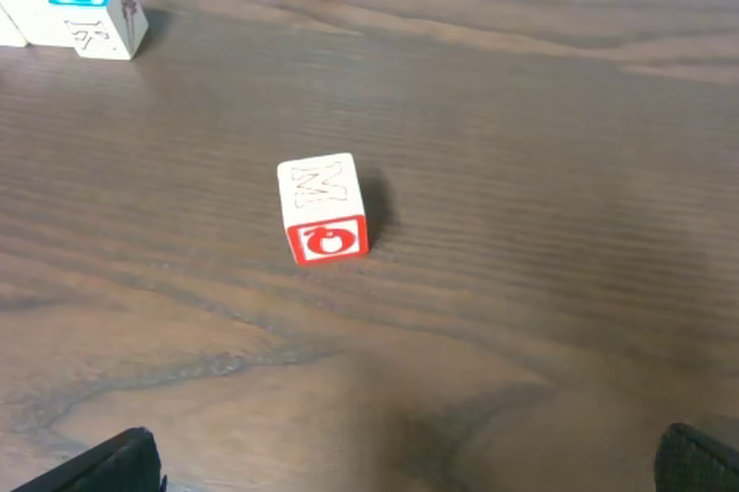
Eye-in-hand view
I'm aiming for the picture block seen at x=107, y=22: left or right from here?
left
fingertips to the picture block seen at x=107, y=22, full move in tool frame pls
left 14.5 cm, up 8.4 cm, forward 20.4 cm
